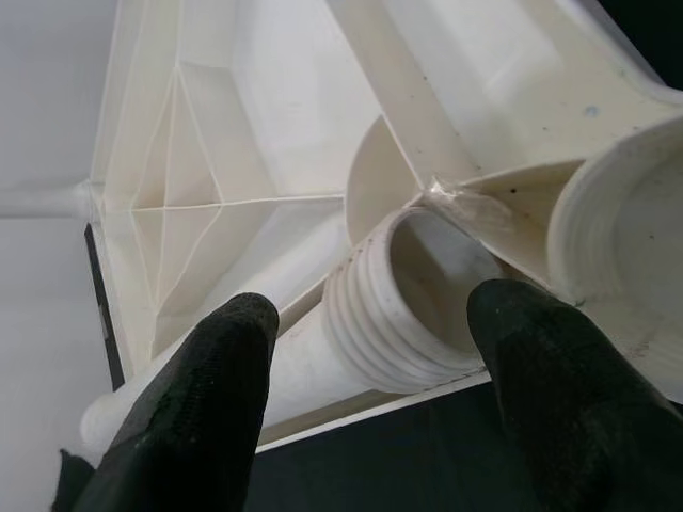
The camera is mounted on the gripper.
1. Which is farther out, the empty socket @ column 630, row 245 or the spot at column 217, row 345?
empty socket @ column 630, row 245
